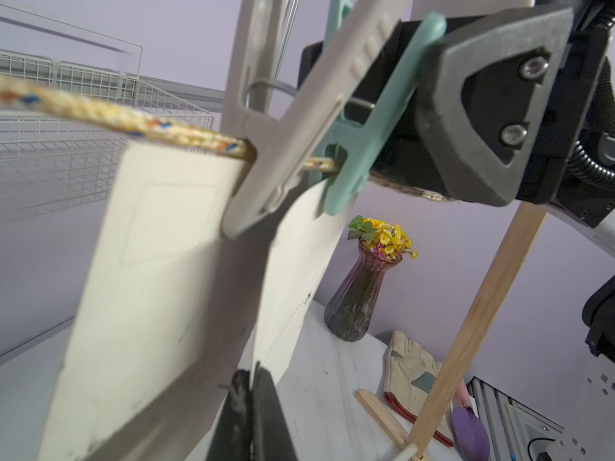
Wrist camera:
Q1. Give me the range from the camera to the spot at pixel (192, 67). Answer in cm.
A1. About 52.5 centimeters

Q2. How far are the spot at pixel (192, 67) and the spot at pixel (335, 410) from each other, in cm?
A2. About 62.9 centimeters

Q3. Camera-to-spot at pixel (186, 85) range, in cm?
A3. About 52.4 centimeters

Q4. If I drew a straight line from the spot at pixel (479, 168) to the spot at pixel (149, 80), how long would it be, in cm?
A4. About 48.8 centimeters

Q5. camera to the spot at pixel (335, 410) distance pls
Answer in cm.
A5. About 58.7 centimeters

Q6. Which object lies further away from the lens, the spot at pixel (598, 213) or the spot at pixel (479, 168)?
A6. The spot at pixel (598, 213)

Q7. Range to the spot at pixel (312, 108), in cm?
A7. About 6.7 centimeters

